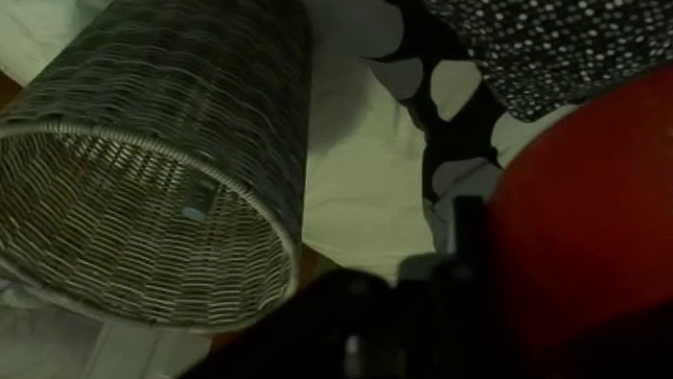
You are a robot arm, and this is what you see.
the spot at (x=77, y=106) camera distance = 46.5 cm
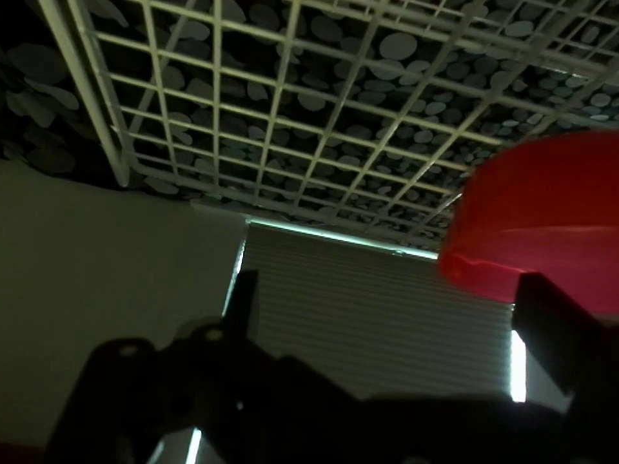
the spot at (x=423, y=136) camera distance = 21.7 cm
